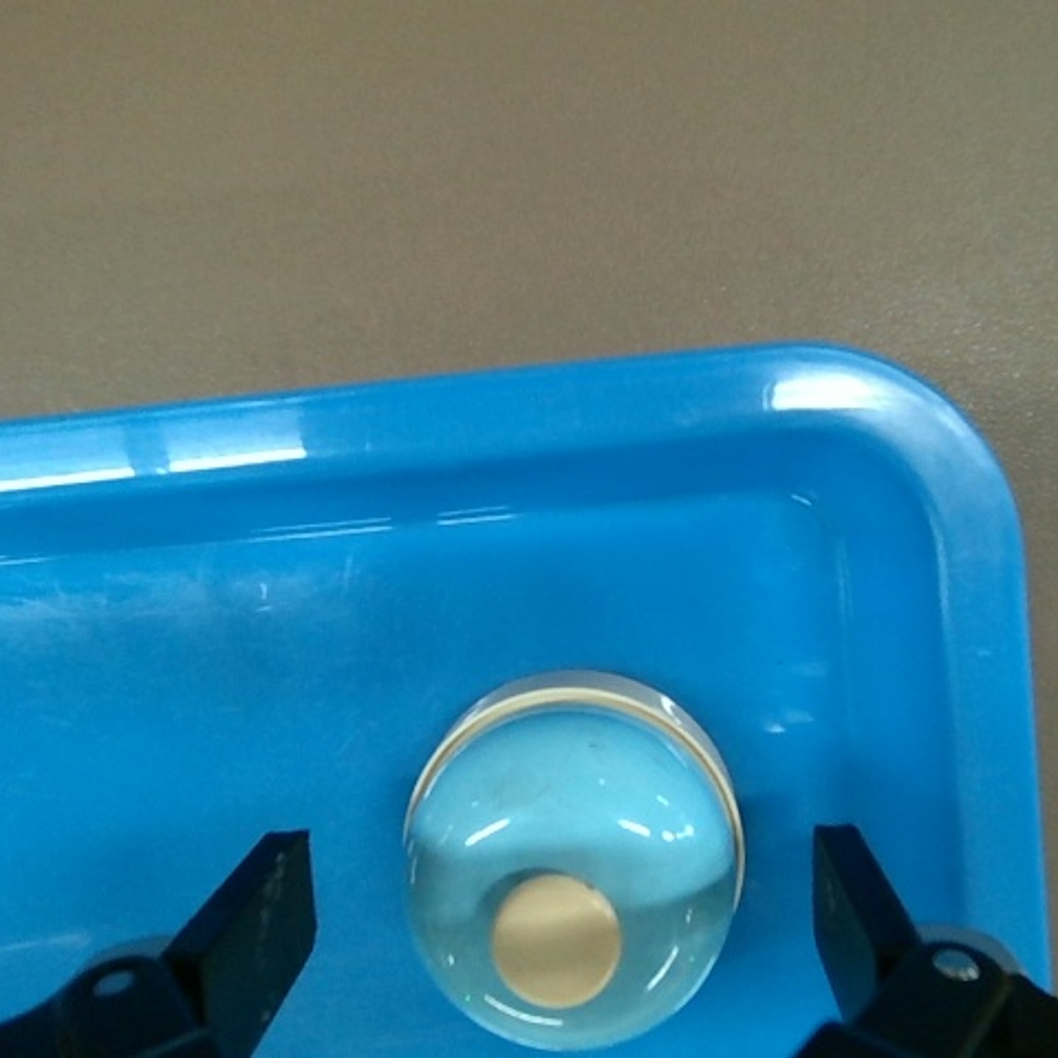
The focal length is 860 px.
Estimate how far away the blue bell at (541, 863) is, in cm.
14.6
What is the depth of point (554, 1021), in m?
0.136
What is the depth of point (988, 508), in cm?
13.5
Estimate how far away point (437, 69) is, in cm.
16.6
